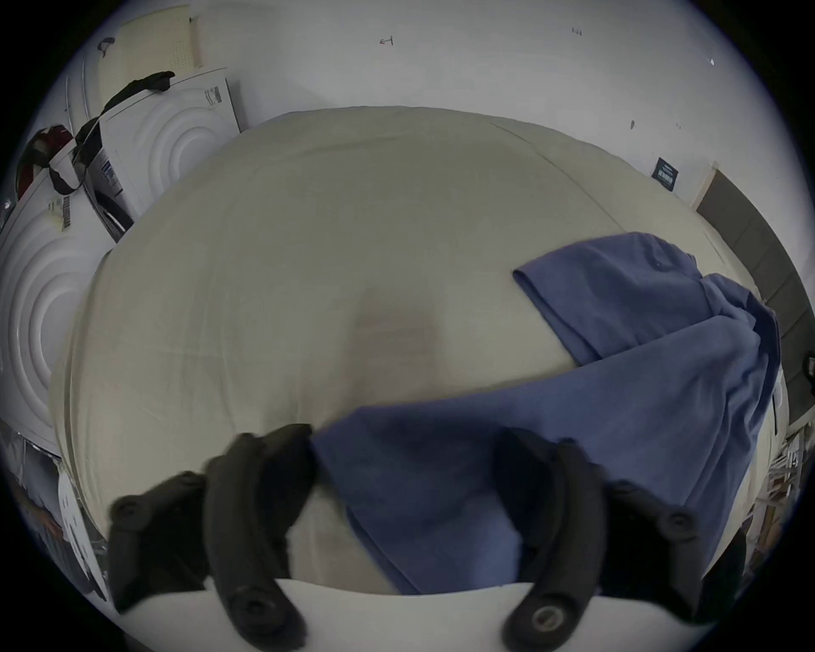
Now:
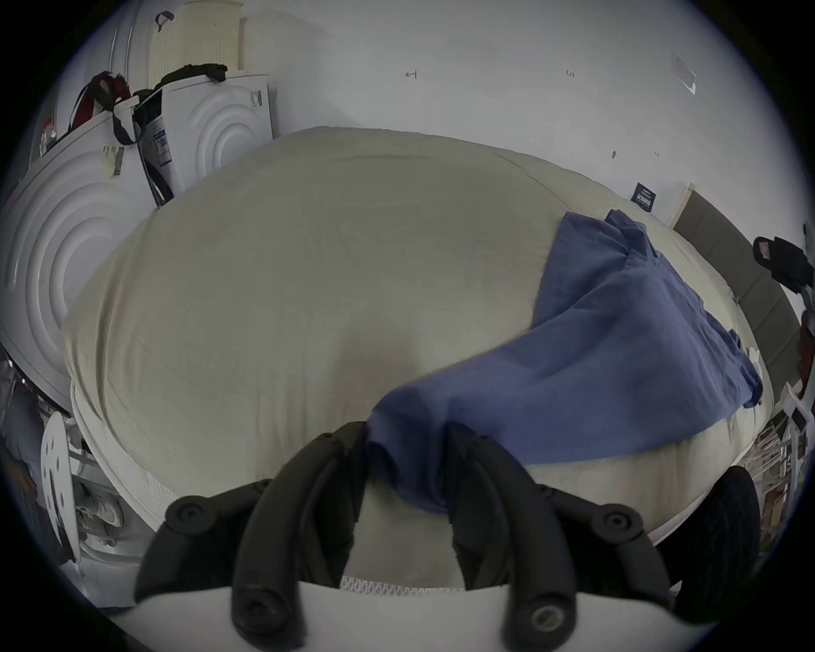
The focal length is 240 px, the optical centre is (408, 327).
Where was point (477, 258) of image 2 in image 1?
[438, 387]
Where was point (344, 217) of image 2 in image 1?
[236, 290]
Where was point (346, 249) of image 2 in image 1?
[224, 374]
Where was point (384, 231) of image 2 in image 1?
[280, 327]
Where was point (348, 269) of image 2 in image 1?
[223, 423]
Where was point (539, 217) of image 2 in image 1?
[565, 236]
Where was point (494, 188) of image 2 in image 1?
[493, 183]
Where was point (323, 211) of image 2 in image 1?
[217, 278]
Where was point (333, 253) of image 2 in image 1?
[210, 383]
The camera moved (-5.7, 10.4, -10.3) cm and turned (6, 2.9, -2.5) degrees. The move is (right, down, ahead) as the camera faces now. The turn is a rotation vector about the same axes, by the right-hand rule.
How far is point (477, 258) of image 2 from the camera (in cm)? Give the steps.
Match in image 1: (438, 387)
Lens distortion: small
Without the rotation = (438, 387) rotated by (-6, -2.9, 2.5) degrees = (423, 415)
Shift in y = 415 - 258 = 157 px
Pixels from centre = 415 - 327 = 88 px
Depth = (focal length * move down - pixels from centre * move ahead) / shift = (240 * 10.4 - 88 * (-10.3)) / 157 = (2496 - (-906.4)) / 157 = 3402.4 / 157 = 21.7 cm
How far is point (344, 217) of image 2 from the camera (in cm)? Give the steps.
Match in image 1: (236, 290)
Lens distortion: too large to triangulate
Depth ~ 24.0 cm
